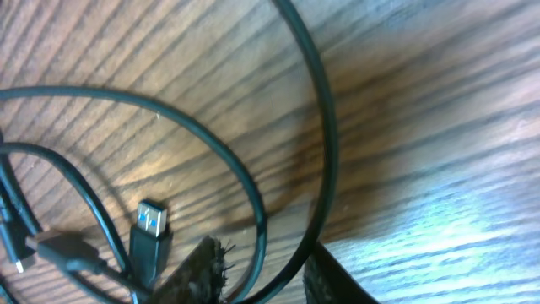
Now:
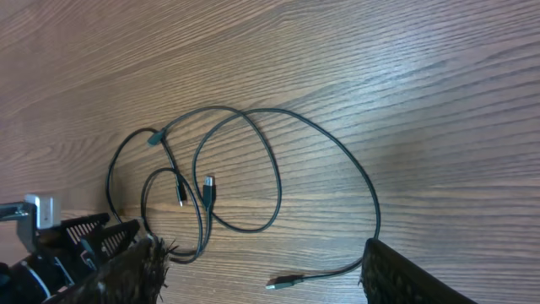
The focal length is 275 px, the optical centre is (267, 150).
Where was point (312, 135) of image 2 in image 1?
out of view
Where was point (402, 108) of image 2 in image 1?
out of view
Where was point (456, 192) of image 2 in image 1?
out of view
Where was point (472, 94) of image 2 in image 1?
out of view
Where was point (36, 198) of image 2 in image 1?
out of view
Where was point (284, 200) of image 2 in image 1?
out of view
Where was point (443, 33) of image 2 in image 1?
out of view
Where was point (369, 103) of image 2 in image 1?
out of view
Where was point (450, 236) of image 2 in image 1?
out of view
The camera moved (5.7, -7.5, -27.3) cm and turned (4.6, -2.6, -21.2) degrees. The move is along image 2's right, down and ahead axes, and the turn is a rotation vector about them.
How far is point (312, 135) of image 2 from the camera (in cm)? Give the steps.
Match in image 1: out of view, so can't triangulate
Depth ≈ 31.3 cm
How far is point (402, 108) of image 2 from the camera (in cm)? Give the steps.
Match in image 1: out of view, so can't triangulate
Depth ≈ 27.4 cm
